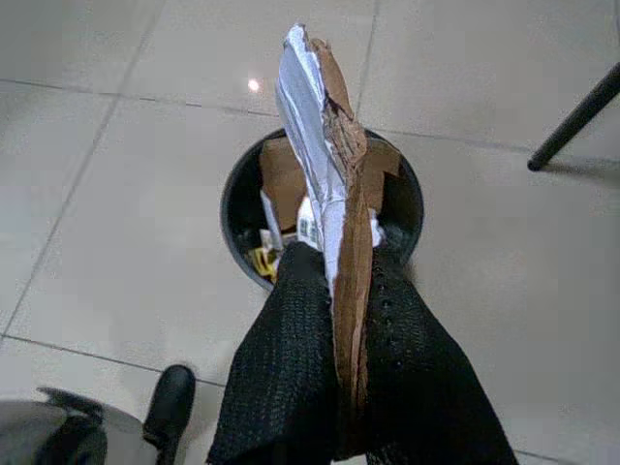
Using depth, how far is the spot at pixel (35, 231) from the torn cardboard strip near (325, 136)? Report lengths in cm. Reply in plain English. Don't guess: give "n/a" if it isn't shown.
From the spot at pixel (35, 231) to the torn cardboard strip near (325, 136) it is 87.8cm.
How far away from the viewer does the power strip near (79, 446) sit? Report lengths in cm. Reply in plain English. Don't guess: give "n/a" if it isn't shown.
n/a
